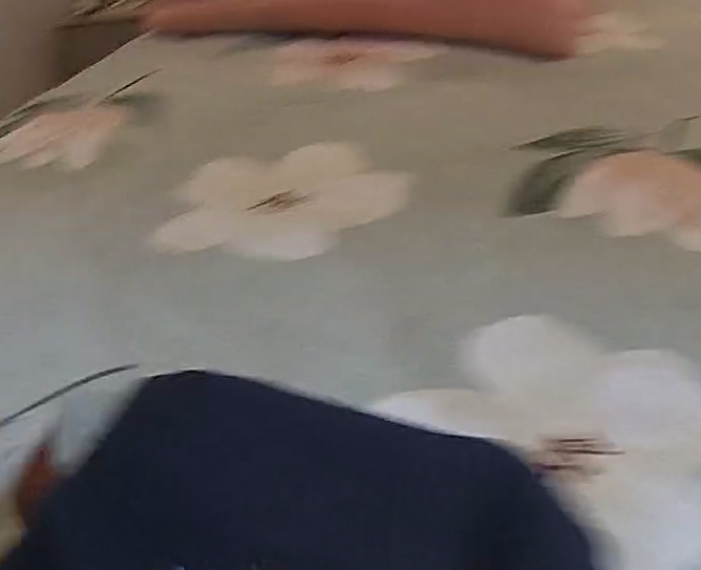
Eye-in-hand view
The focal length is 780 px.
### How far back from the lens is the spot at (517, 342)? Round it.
approx. 47cm

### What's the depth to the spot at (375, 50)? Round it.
approx. 93cm

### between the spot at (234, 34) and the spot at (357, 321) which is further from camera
the spot at (234, 34)

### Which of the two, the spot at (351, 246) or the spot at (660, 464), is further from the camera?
the spot at (351, 246)

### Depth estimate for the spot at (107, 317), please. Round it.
approx. 53cm

